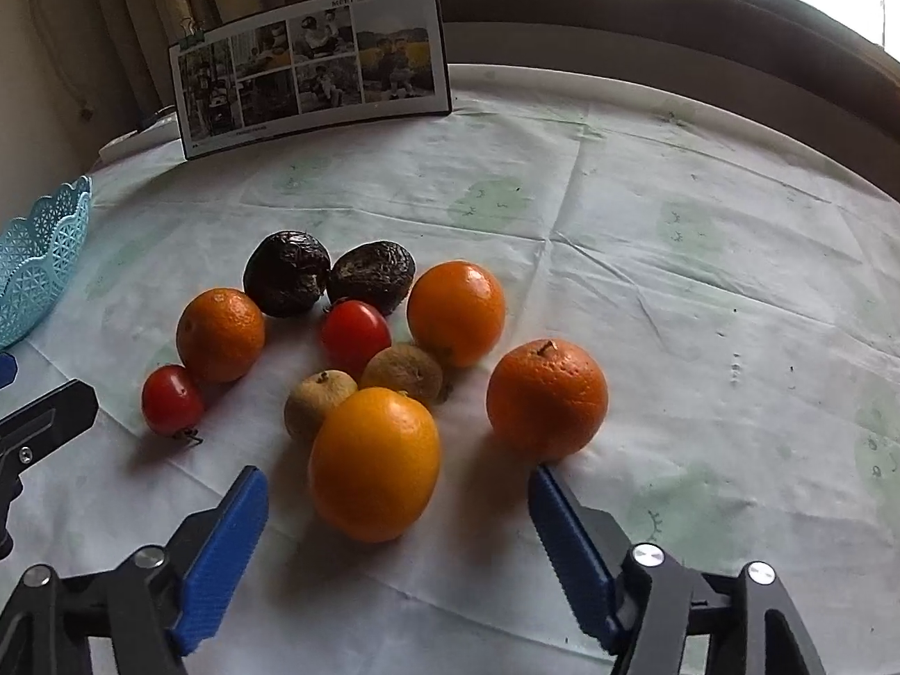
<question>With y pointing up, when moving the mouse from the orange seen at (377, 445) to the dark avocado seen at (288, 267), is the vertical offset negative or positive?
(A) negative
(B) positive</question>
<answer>(B) positive</answer>
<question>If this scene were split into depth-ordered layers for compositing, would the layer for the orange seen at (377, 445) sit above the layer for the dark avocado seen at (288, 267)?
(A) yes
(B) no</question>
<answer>(A) yes</answer>
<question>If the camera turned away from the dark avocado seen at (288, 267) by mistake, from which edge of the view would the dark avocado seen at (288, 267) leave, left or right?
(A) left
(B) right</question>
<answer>(A) left</answer>
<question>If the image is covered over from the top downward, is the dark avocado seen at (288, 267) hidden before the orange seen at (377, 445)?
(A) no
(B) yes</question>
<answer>(B) yes</answer>
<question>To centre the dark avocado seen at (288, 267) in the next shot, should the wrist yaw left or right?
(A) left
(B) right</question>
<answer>(A) left</answer>
